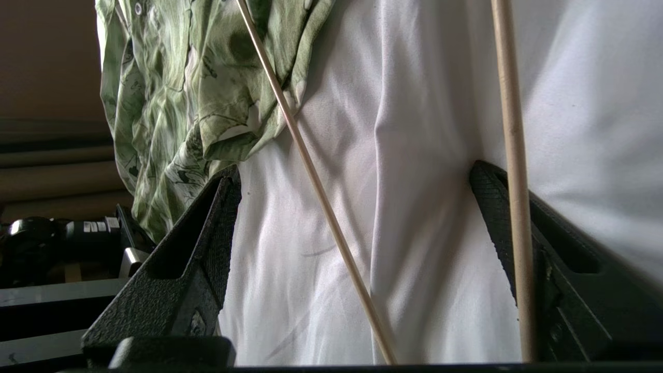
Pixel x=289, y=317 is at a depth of 199 mm.
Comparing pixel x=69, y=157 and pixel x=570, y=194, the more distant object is pixel x=69, y=157.
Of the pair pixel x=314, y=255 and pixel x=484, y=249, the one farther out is pixel x=314, y=255.
